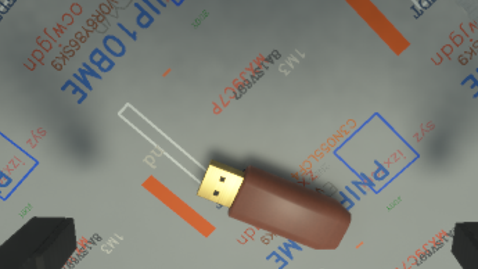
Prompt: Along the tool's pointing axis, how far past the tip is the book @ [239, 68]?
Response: Roughly 29 millimeters.

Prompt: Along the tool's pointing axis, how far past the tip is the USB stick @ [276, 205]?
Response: Roughly 20 millimeters.

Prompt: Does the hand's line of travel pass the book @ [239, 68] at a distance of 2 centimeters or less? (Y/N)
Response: N.

